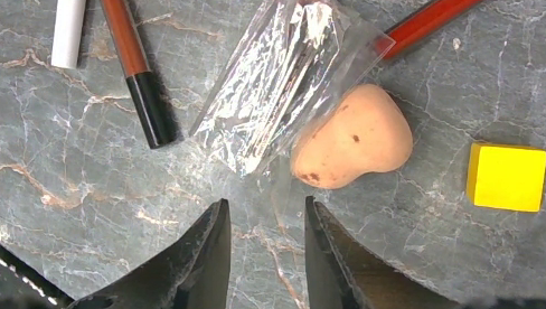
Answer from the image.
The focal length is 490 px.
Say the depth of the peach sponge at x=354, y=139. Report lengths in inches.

~7.7 inches.

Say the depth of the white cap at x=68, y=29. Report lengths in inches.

~10.0 inches.

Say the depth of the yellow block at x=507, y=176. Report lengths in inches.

~7.6 inches.

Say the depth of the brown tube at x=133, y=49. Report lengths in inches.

~9.7 inches.

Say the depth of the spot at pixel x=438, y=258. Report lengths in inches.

~9.0 inches.

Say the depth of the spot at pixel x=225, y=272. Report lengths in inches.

~5.5 inches.

